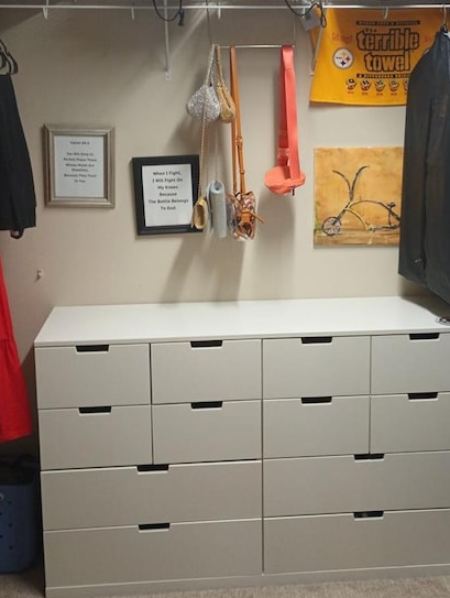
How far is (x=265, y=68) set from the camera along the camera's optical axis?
8.36 ft

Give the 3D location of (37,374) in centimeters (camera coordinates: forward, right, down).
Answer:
(230, -61, 25)

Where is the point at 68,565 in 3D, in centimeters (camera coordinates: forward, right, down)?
(244, -53, 90)

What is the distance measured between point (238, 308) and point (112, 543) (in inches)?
36.2

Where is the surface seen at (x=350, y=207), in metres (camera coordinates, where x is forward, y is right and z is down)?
(2.67, 0.50, -0.36)

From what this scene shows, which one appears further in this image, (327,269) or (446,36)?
(327,269)

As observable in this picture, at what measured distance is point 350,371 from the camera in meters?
2.37

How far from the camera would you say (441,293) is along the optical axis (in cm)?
241

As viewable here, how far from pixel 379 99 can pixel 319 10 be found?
41 centimetres

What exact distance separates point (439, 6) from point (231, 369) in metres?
1.53

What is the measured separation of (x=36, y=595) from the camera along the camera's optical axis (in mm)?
2492

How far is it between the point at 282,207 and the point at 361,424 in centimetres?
87

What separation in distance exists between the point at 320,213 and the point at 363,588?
1.36 m

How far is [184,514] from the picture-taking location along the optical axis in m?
2.42

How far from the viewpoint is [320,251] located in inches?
107

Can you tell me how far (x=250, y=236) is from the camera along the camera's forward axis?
2.56 m

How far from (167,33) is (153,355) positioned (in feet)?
3.91

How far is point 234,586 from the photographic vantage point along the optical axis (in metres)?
2.49

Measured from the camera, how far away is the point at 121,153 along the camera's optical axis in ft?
8.52
